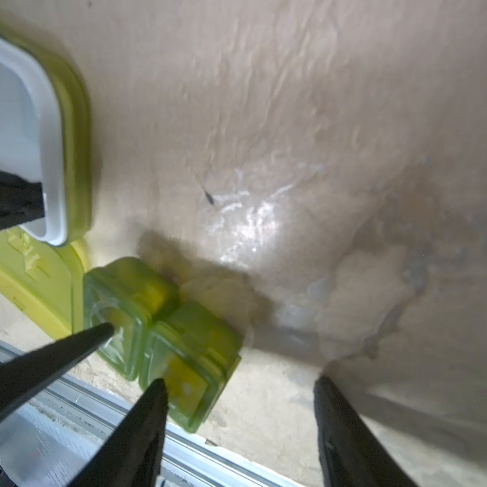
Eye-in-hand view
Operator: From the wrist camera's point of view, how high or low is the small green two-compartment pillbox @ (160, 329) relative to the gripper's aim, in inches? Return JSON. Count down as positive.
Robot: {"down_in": -0.8}
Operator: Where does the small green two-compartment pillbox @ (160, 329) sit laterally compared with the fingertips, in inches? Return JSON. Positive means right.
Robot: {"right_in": -1.1}
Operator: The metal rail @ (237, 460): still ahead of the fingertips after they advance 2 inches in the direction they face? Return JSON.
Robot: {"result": false}
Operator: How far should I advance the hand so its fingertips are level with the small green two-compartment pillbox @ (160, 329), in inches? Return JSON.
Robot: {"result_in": 0.3}
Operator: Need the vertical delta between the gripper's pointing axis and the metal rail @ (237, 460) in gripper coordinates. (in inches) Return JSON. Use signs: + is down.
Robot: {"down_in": 3.1}
